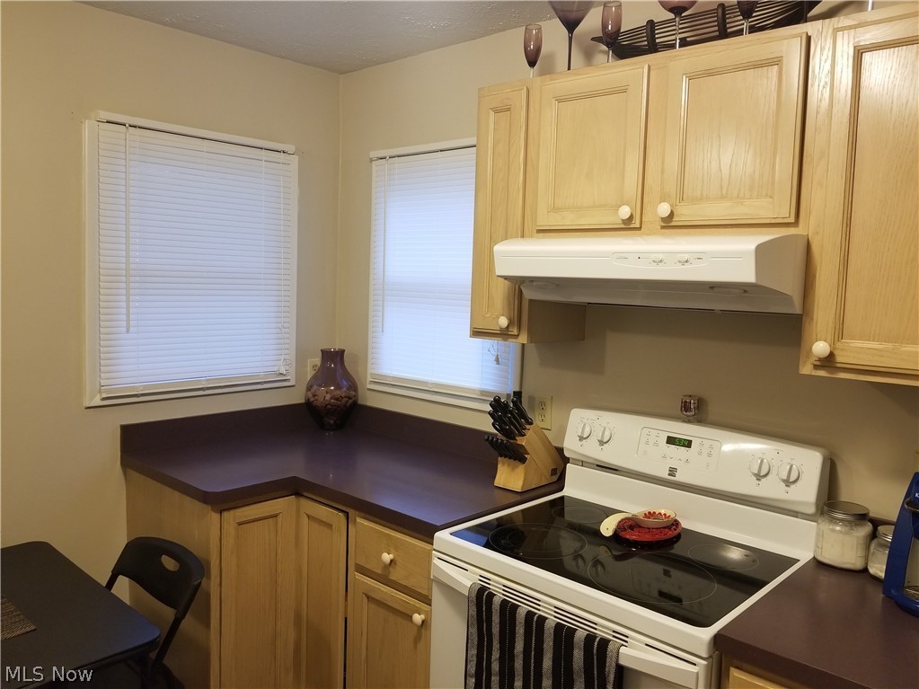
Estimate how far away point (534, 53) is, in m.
2.106
